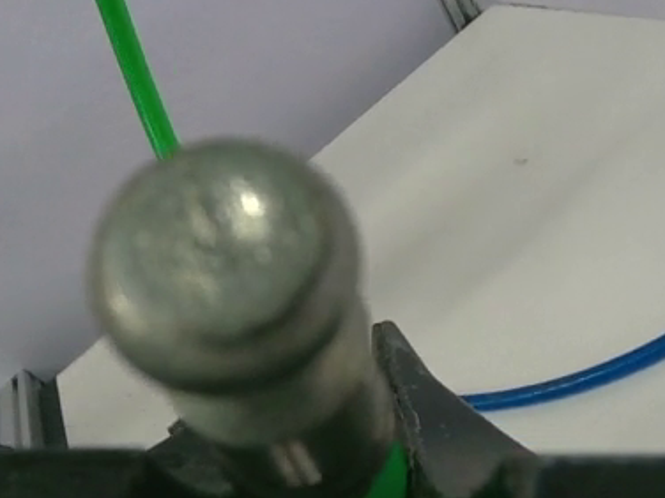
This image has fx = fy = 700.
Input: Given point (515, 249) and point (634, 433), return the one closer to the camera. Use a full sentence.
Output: Weighing point (515, 249) against point (634, 433) for camera distance, the nearer is point (634, 433).
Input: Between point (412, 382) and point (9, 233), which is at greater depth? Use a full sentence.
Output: In terms of distance to the camera, between point (412, 382) and point (9, 233) the larger belongs to point (9, 233).
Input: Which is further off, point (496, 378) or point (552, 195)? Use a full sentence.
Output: Comparing how far point (496, 378) and point (552, 195) are from the camera, the farther is point (552, 195).
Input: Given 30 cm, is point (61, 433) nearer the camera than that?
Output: No
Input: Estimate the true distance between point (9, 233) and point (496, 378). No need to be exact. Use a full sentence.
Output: Taking depth into account, point (9, 233) and point (496, 378) are 59 cm apart.
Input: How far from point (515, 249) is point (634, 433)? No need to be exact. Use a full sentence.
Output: The real-world distance between point (634, 433) and point (515, 249) is approximately 19 cm.
